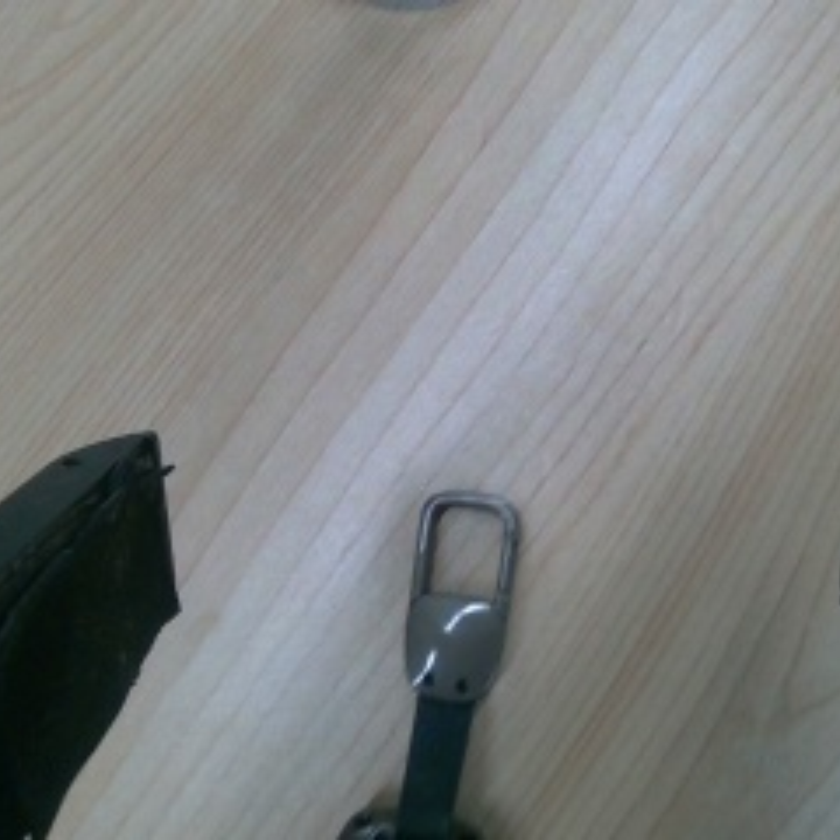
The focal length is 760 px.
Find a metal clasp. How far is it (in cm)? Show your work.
Position in the image: (456, 621)
Edge pixels: (446, 697), (474, 496)
Apparent size = sqrt((474 - 446)**2 + (697 - 496)**2) = 203 px
True size ~ 4.1 cm
Depth = focal length * true size / apparent size = 760 * 4.1 / 203 = 15.3 cm
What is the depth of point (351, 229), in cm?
17.4
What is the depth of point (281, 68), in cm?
18.1
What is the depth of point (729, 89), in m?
0.163
